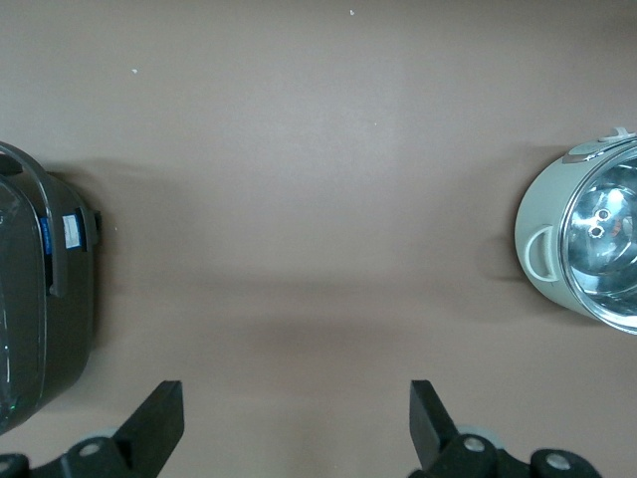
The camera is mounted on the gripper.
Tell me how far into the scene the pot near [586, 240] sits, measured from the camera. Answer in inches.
21.9
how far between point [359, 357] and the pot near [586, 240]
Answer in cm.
38.2
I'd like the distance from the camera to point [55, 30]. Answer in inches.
22.7
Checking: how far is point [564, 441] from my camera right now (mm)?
643
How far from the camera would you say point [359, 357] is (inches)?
24.9
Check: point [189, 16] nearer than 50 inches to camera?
Yes
